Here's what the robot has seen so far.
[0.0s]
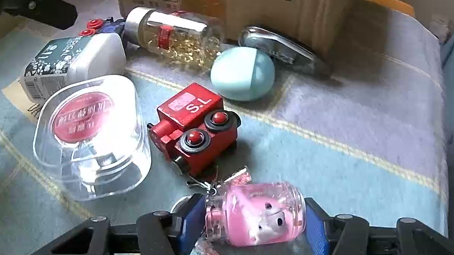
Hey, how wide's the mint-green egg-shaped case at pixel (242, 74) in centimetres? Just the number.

5.2

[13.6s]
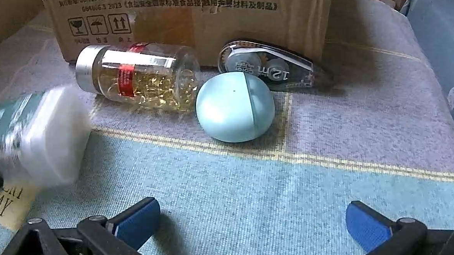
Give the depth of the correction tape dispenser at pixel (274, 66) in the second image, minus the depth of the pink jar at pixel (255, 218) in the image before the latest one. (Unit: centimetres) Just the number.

7.7

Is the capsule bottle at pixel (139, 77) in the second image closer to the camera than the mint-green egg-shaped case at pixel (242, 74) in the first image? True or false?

true

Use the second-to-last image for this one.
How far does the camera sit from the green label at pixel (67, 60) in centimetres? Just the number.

18.6

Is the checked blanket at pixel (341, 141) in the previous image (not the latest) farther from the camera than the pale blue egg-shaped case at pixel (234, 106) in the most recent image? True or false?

true

